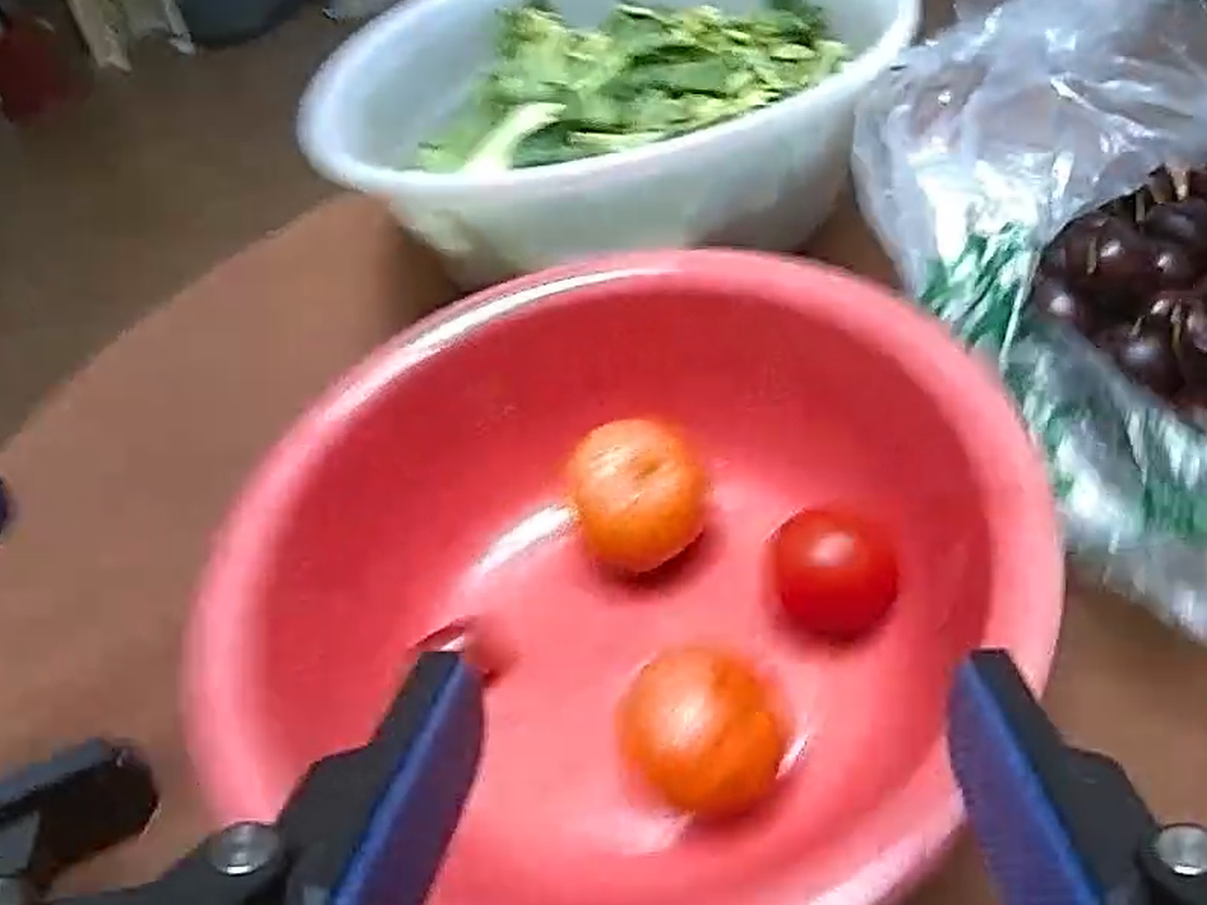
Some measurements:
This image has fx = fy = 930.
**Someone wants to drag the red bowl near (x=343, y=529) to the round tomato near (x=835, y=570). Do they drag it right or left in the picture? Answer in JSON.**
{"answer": "right"}

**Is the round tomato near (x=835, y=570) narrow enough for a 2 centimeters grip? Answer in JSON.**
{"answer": false}

